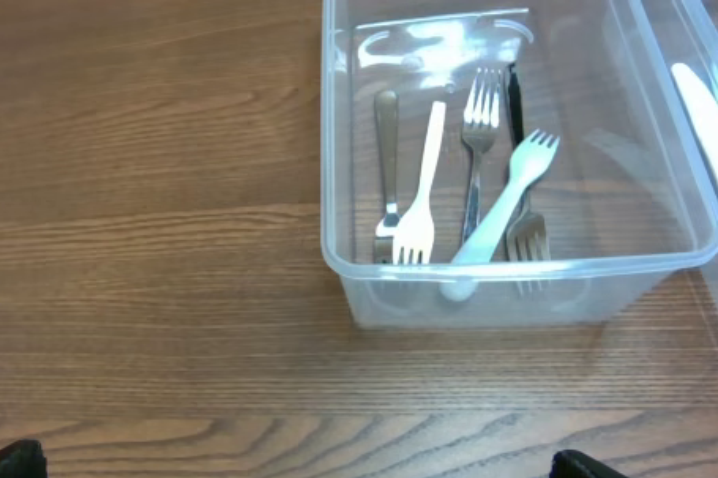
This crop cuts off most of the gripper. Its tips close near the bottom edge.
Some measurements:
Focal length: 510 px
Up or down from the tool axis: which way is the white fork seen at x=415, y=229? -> down
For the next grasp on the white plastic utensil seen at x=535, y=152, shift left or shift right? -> right
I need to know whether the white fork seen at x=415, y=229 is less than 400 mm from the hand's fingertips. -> Yes
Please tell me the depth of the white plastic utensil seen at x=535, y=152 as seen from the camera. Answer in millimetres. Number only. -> 361
